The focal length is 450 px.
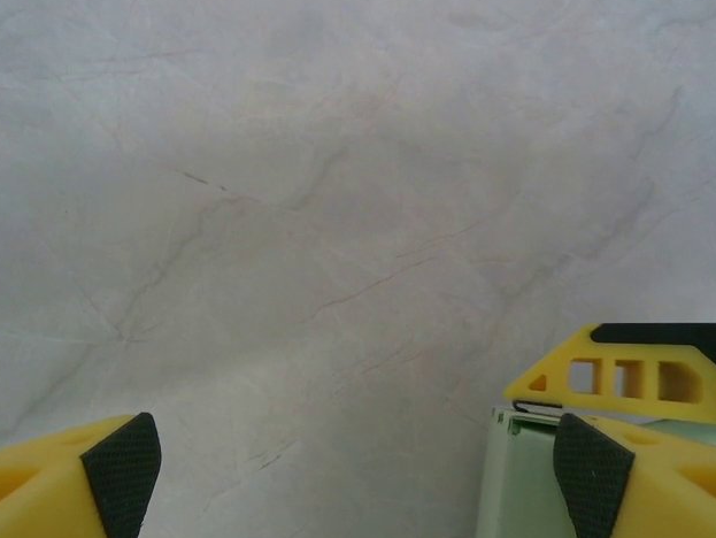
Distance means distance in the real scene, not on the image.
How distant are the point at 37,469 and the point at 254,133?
15.9 centimetres

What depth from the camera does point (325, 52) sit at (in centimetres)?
22.3

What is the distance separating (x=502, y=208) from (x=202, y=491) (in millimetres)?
191

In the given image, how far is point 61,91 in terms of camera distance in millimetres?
172

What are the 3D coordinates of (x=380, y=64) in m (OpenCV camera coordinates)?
(0.012, -0.106, 0.234)

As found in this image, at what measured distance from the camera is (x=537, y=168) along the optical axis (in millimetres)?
258

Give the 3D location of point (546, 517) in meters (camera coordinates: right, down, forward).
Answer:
(0.046, 0.060, 0.109)

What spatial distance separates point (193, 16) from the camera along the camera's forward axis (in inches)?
7.91

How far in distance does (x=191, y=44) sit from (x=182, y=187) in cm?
6.9

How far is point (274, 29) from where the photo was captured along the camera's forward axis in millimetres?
215

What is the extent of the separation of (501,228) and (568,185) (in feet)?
0.20

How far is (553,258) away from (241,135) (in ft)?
0.57

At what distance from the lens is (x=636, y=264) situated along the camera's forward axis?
26.9 cm

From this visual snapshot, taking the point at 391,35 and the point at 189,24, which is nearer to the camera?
the point at 189,24

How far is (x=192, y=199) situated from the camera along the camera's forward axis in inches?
7.14

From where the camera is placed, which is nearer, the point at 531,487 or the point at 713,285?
the point at 531,487

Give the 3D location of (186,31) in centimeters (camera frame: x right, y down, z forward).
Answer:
(-7.6, -10.5, 19.8)

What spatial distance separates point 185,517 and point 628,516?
0.459 feet

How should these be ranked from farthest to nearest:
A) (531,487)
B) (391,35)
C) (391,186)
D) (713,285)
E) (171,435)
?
(713,285) → (391,35) → (391,186) → (171,435) → (531,487)

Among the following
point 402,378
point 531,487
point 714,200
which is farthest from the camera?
point 714,200

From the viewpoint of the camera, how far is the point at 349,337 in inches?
7.56

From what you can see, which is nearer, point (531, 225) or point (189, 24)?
point (189, 24)

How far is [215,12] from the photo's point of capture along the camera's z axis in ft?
0.68
